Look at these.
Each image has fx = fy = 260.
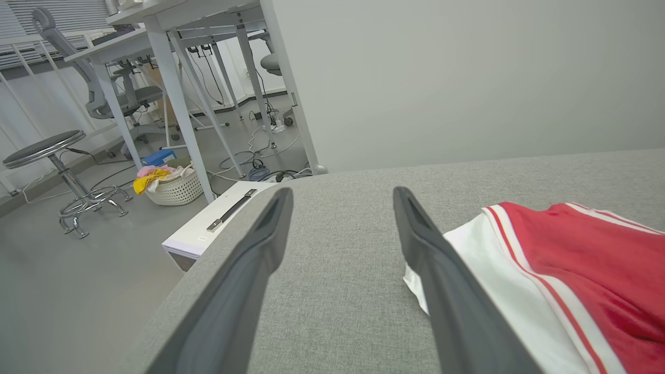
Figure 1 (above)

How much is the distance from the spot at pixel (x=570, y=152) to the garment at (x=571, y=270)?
about 50.4 centimeters
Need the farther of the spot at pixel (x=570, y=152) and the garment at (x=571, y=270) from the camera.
the spot at pixel (x=570, y=152)
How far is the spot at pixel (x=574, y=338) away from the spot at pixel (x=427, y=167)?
about 27.0 centimeters
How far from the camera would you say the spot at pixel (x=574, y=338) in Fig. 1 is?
about 15.3 centimeters
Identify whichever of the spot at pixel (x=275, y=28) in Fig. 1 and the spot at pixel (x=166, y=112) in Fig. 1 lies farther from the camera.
the spot at pixel (x=166, y=112) in Fig. 1
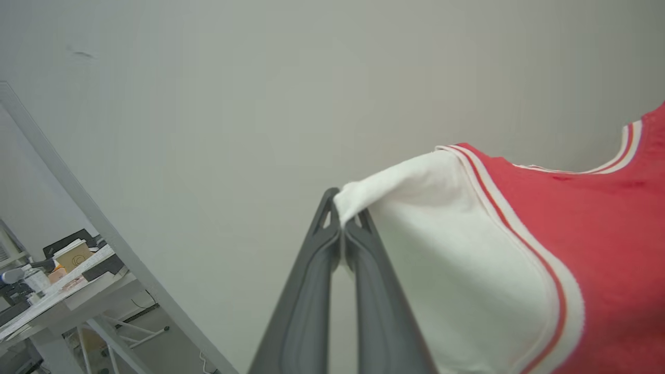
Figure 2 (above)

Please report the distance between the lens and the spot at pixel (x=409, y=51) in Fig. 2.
about 34.7 centimeters
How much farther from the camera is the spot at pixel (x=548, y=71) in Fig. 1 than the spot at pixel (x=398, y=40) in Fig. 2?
12.6 centimeters
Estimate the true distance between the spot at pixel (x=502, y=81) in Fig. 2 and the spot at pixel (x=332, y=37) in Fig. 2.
about 25.5 centimeters
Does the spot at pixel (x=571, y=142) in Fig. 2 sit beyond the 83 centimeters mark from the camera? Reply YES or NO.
NO
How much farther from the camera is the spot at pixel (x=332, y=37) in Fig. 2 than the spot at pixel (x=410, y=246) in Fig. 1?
24.5 centimeters
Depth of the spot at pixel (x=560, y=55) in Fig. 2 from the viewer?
about 36.1 centimeters
